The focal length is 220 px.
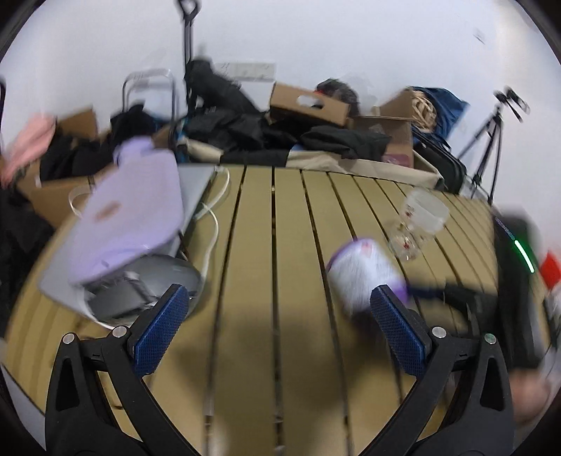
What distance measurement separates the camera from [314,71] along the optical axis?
2.276 ft

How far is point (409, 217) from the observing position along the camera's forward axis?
0.239 meters

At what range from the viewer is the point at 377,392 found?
5.34 inches

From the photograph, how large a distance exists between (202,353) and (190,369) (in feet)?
0.062

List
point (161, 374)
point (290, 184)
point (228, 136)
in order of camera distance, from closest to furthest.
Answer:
point (161, 374)
point (290, 184)
point (228, 136)

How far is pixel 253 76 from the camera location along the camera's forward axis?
2.354 feet

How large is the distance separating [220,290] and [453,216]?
499 mm

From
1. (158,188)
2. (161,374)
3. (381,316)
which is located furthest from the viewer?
(158,188)

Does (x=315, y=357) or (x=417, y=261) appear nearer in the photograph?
(x=315, y=357)

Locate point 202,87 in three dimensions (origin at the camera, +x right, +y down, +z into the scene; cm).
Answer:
(-24.9, -44.2, 56.1)

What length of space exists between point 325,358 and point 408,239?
0.184 m

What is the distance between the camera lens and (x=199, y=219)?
0.294 metres

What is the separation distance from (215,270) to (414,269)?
259 millimetres

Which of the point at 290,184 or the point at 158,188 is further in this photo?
the point at 290,184

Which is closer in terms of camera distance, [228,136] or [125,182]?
[125,182]

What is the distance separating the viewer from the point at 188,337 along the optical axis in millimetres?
168

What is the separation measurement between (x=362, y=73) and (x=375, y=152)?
0.496 metres

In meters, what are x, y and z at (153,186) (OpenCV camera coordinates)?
(-0.161, -0.049, 0.241)

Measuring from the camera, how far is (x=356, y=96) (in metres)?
0.664

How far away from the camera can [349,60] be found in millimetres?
645

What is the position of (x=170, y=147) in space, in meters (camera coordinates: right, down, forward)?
(-0.294, -0.208, 0.507)

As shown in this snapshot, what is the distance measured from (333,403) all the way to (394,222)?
294 millimetres

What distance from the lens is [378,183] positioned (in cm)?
44.1
